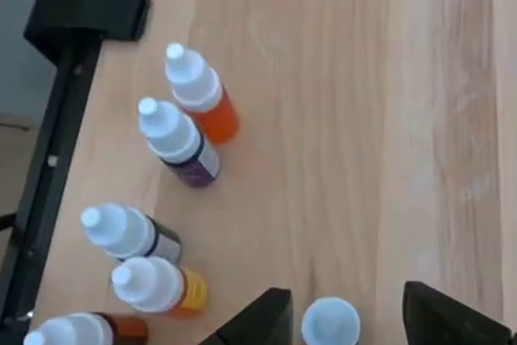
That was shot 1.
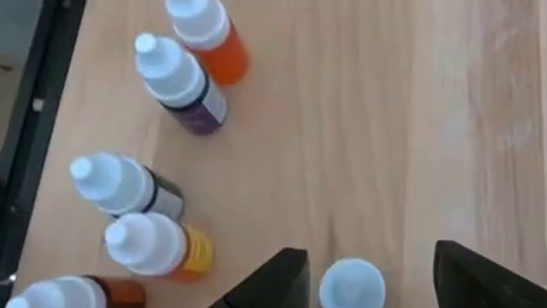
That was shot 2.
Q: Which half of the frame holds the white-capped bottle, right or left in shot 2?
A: Left
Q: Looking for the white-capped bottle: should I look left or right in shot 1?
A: Left
